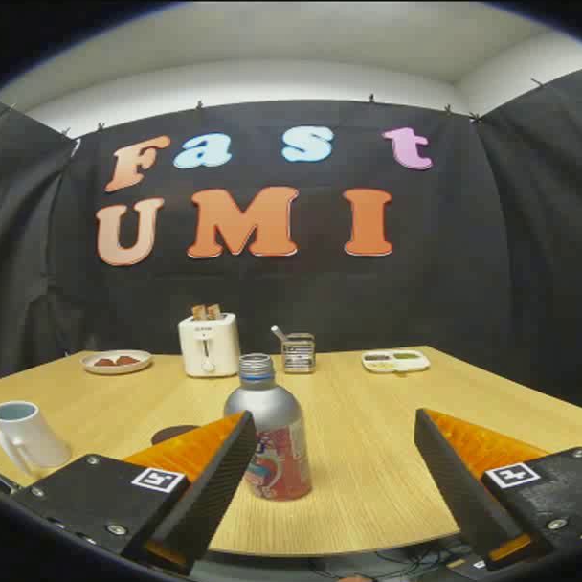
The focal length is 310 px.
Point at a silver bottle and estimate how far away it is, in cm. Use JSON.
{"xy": [274, 429], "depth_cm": 22.5}
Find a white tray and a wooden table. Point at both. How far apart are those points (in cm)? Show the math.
White tray: at (395, 361), depth ~ 78.5 cm
Wooden table: at (364, 467), depth ~ 31.7 cm
Offset in the image plane ~ 14.7 cm
Depth offset = 78.5 - 31.7 = 46.8 cm
Total distance = sqrt(offset in the image plane**2 + depth offset**2) = sqrt(14.7**2 + 46.8**2) = 49.1 cm
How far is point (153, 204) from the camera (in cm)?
96.1
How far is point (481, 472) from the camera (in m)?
0.080
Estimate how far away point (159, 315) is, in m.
0.973
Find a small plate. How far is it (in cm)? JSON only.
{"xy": [116, 362], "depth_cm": 71.4}
